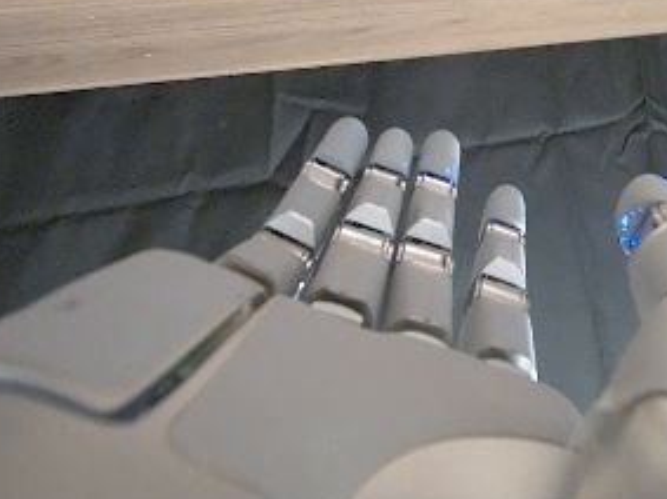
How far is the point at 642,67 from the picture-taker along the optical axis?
0.512 metres

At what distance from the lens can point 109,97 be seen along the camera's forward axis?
57.6cm

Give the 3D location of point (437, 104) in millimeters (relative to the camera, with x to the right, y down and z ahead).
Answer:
(112, -143, 542)

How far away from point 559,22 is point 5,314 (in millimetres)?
580

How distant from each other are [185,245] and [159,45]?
0.201 m

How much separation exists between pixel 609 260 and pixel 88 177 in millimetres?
538

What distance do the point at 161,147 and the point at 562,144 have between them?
0.413 m

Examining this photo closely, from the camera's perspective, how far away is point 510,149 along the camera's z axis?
53.4 centimetres

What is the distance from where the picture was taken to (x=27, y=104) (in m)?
0.582

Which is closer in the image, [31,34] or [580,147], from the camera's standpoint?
[31,34]

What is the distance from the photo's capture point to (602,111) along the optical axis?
1.704 ft

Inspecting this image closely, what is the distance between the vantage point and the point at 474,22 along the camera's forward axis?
41.1 cm

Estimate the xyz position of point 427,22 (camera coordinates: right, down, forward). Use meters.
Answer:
(0.077, -0.169, 0.407)

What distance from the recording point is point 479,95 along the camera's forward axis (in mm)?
537

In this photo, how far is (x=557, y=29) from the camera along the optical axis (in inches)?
17.32

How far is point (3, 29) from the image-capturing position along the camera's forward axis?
384 mm

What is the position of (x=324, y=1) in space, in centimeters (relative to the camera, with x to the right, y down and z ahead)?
(-0.4, -15.6, 35.9)

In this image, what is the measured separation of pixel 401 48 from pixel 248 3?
0.160 meters

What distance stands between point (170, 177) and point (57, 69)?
0.450 feet
